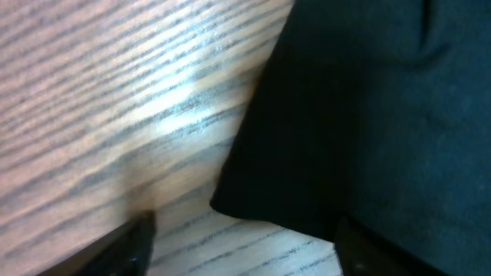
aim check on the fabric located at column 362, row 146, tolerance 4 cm no
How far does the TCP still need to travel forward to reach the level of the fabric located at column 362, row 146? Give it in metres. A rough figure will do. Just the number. 0.01
